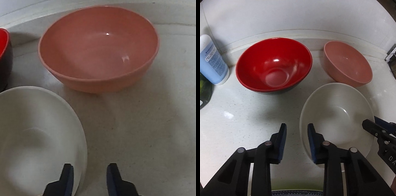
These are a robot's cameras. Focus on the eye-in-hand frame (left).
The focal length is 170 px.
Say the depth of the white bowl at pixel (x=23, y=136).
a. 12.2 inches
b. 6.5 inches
b
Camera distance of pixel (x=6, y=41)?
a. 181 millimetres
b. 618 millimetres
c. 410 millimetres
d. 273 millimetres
a
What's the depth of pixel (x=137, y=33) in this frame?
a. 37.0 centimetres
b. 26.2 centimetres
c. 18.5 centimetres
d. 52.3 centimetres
c
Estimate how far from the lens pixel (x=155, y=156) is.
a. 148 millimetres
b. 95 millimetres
a
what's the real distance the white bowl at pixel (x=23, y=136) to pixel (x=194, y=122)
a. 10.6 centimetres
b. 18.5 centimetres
b
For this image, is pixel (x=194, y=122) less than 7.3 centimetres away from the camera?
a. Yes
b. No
b
